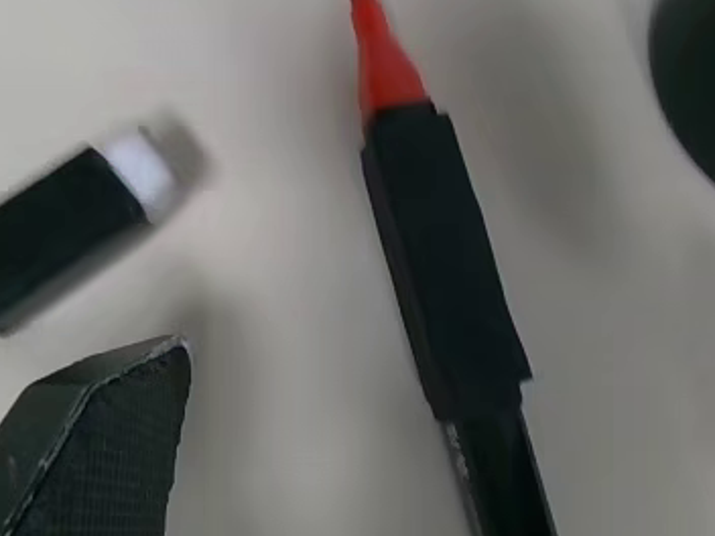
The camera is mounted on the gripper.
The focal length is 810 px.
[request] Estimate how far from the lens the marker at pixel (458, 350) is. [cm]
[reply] 10.9 centimetres
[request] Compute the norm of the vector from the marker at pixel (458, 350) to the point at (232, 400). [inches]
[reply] 1.3 inches
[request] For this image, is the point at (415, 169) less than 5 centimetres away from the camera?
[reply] Nope
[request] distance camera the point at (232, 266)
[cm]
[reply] 11.7 centimetres
